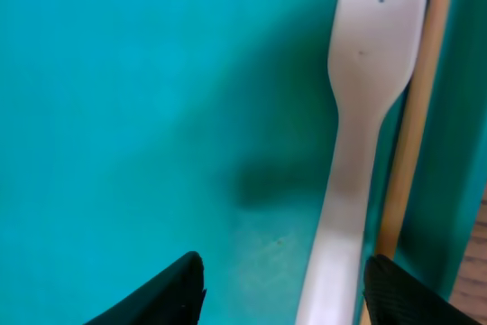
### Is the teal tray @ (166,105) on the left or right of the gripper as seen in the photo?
Left, as far as I can tell.

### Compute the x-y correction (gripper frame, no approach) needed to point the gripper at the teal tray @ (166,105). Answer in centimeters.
Move the gripper 5cm left and 4cm up.

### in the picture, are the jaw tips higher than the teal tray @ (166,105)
No.

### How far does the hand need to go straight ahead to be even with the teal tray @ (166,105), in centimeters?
I'd say 4cm.

